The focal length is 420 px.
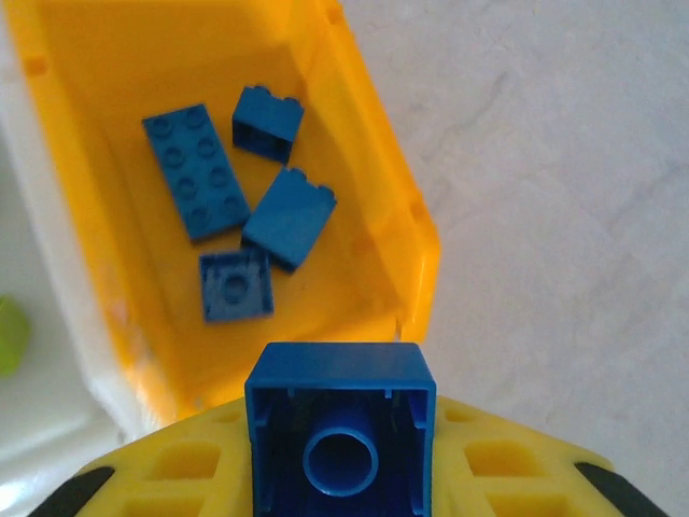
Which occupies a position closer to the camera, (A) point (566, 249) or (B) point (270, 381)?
(B) point (270, 381)

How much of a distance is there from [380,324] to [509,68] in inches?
8.35

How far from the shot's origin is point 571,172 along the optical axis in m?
0.284

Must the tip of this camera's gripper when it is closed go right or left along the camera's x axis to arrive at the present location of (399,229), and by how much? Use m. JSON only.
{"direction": "right", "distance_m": 0.024}

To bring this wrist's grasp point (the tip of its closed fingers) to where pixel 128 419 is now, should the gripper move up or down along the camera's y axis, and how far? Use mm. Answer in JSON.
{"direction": "down", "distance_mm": 21}

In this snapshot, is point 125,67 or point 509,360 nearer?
point 125,67

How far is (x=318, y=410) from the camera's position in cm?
8.0

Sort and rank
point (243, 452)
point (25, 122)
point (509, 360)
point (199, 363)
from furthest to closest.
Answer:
point (509, 360) → point (199, 363) → point (25, 122) → point (243, 452)

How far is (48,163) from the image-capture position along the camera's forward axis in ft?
0.451

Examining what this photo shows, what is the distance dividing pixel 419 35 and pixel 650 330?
24.7 cm

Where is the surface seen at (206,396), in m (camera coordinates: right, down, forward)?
(-0.052, 0.054, 0.165)

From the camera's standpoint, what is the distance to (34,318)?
0.195 metres

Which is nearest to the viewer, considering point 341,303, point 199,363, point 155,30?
point 155,30

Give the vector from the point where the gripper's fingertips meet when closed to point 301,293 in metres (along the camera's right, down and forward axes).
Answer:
(-0.020, -0.017, 0.132)

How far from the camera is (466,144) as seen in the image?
269 mm

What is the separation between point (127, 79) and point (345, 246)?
132 millimetres

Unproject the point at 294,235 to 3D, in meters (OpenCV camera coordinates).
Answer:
(-0.020, -0.011, 0.197)

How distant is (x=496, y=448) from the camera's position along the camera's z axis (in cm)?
6.9

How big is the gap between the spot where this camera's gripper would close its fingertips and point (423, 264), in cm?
8.8

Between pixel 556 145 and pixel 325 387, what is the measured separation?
0.279m

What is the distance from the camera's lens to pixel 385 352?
84mm

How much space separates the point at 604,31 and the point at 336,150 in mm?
257

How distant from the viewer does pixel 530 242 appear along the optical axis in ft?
0.876

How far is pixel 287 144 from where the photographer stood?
21.3 cm

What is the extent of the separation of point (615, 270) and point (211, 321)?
25.8cm

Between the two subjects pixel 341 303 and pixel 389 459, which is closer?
pixel 389 459

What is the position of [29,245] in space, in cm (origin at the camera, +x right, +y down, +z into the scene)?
(-14.8, -0.7, 20.0)
